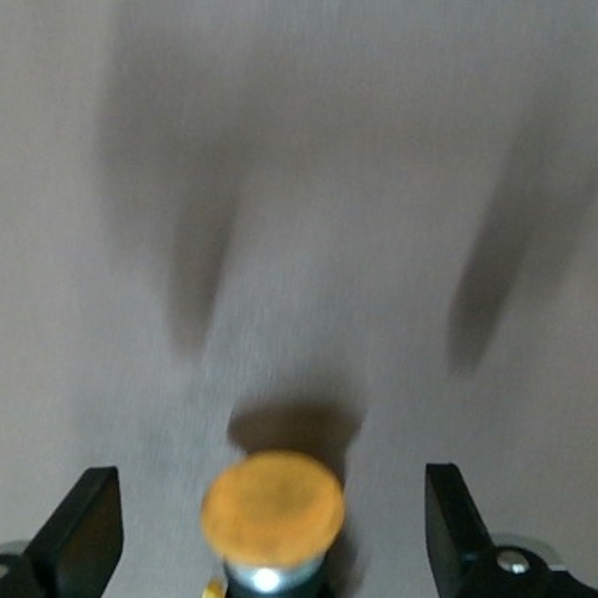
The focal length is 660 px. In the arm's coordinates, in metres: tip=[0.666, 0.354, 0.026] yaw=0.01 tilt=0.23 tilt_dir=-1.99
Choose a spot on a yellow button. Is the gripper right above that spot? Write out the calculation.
Yellow button: pixel (275, 508)
Going straight down, the gripper lands at: (286, 423)
Offset right in the image ≈ 0.000 m
Offset up in the image ≈ -0.012 m
Image right, in the arm's axes = (cos(yaw), sin(yaw)) = (cos(0.01), sin(0.01)) = (1.000, 0.010)
Image up, in the arm's axes = (-sin(yaw), cos(yaw)) = (-0.010, 1.000)
Move = offset right × image right + offset up × image up = 0.000 × (1.000, 0.010) + (-0.012) × (-0.010, 1.000) = (0.000, -0.012) m
Goal = tip + move = (0.666, 0.354) + (0.000, -0.012) = (0.666, 0.342) m
Length of the move = √(0.000² + (-0.012)²) = 0.012 m
Lined up (within 0.02 m)? 0.012 < 0.02, so yes
